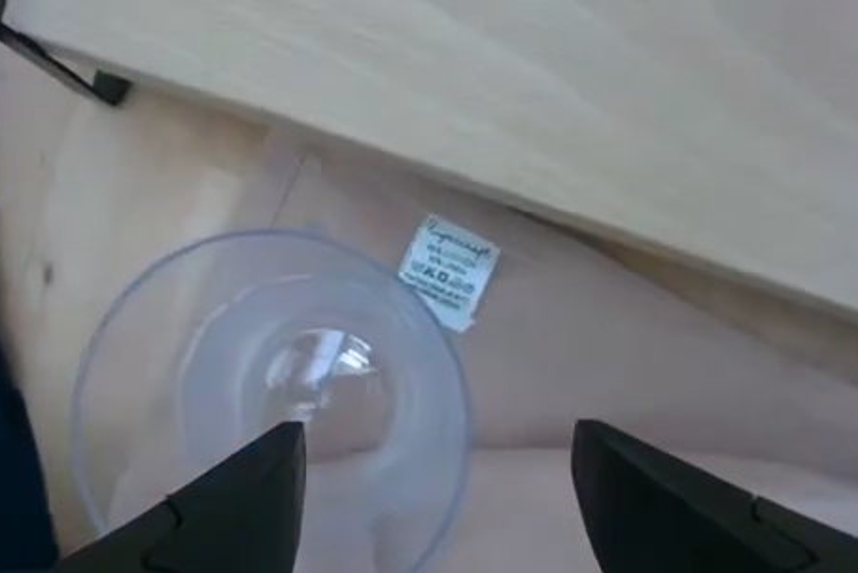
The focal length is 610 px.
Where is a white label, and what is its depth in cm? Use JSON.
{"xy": [450, 258], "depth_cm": 18.6}
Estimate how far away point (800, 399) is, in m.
0.180
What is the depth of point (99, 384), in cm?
18.9
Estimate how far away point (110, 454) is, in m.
0.188
